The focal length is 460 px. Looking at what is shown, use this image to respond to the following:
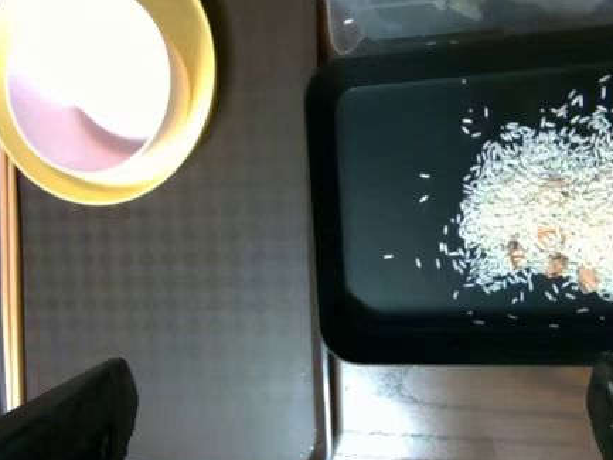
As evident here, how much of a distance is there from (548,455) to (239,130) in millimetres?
307

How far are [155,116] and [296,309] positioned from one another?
17.3 centimetres

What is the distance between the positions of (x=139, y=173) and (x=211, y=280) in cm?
9.4

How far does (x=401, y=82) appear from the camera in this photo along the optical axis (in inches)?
11.68

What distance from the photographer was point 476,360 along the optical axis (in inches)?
10.75

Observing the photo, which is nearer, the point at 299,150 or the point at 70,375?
the point at 299,150

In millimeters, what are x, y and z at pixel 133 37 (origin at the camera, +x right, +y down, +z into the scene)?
(-121, -136, 335)

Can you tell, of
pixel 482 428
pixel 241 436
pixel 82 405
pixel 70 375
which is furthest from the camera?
pixel 70 375

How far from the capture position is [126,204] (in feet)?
1.186

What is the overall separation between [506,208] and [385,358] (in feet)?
0.400

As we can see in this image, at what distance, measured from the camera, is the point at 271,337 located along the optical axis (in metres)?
0.338

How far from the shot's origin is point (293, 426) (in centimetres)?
33.8

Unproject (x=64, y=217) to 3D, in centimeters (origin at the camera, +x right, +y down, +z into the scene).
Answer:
(-18.7, -1.0, 37.7)

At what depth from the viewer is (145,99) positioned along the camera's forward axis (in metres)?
0.345

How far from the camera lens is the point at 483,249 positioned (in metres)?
0.290

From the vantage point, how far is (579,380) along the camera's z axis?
0.926 ft

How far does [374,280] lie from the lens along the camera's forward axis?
31.3cm

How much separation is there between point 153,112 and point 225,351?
183 mm

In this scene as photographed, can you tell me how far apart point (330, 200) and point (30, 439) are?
0.831 feet

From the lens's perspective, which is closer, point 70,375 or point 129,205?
point 129,205

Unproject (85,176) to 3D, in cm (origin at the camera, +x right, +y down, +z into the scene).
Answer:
(-16.0, -4.0, 35.3)

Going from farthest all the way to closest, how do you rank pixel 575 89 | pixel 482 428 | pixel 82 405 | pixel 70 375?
1. pixel 70 375
2. pixel 482 428
3. pixel 575 89
4. pixel 82 405
